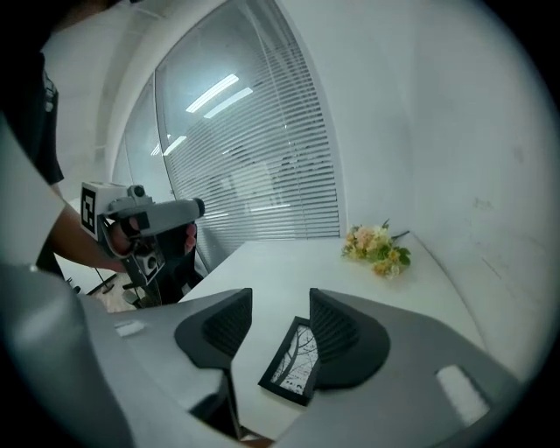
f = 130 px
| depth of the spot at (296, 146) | 49.2 centimetres |
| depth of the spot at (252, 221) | 70.1 centimetres |
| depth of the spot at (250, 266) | 48.8 centimetres |
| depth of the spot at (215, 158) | 64.3 centimetres |
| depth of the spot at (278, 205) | 61.0 centimetres |
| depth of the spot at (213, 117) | 55.1 centimetres |
